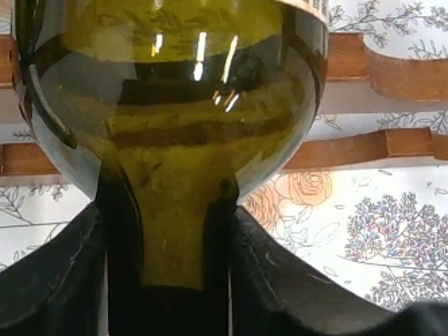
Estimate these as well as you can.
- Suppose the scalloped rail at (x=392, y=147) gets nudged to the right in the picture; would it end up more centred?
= no
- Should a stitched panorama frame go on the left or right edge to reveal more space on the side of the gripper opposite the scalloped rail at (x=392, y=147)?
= left
